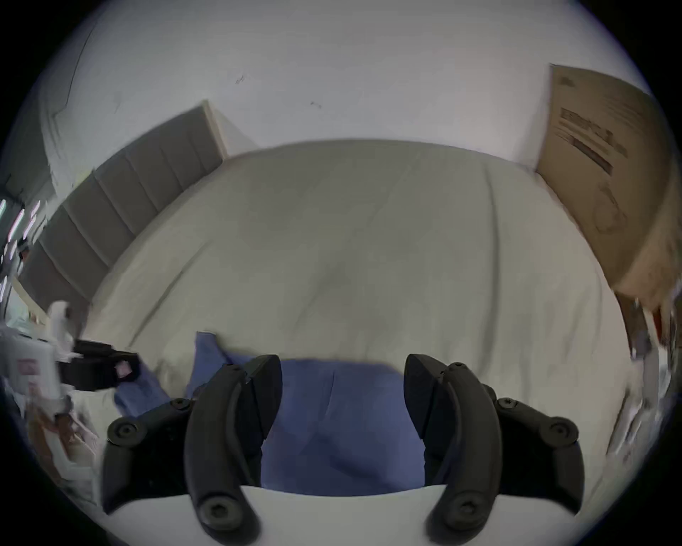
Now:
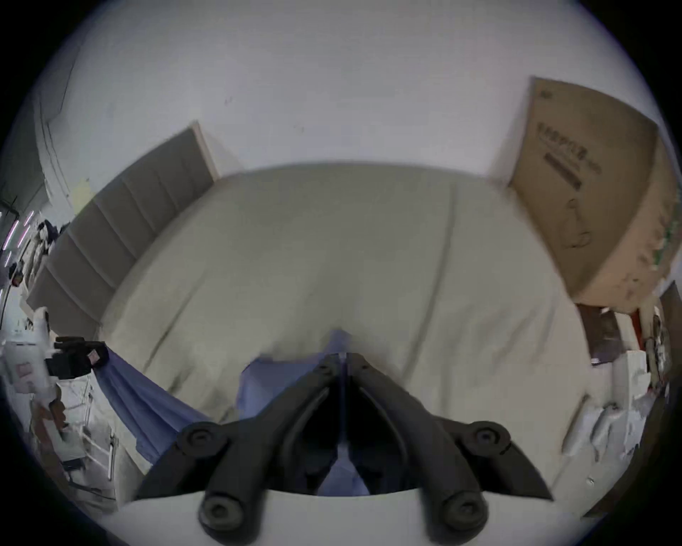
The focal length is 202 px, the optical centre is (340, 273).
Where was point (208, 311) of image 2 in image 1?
[203, 289]
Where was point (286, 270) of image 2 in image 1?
[307, 237]
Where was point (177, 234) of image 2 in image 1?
[179, 210]
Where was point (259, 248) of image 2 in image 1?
[273, 215]
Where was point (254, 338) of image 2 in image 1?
[263, 322]
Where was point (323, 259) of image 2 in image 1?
[355, 225]
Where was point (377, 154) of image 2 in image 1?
[401, 131]
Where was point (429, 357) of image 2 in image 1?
[503, 345]
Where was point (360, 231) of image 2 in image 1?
[397, 197]
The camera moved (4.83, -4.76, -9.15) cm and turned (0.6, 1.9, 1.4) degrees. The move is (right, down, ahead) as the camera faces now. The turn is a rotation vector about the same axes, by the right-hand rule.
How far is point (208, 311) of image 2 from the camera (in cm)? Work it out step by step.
Same point in image 1: (203, 289)
Lens distortion: too large to triangulate
Depth by eye ~ 36.8 cm
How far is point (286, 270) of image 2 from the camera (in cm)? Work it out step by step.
Same point in image 1: (307, 237)
Lens distortion: small
With the camera's turn undone = (307, 237) rotated by (-0.6, -1.9, -1.4) degrees = (299, 240)
Disparity in y = 240 - 270 = -30 px
Pixels from centre = 240 - 273 = -33 px
Depth = (focal length * move down - pixels from centre * move ahead) / disparity = (202 * (-4.76) - (-33) * (-9.15)) / (-30) = (-961.52 - 301.95) / (-30) = -1263.47 / (-30) = 42.1 cm
